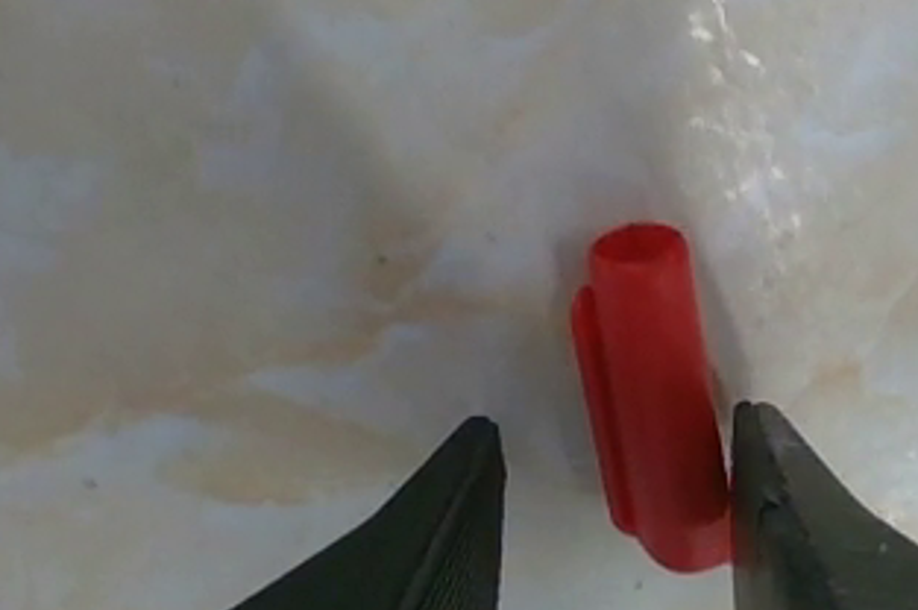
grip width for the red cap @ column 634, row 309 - 1.4cm.
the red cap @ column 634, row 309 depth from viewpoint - 13.8cm.
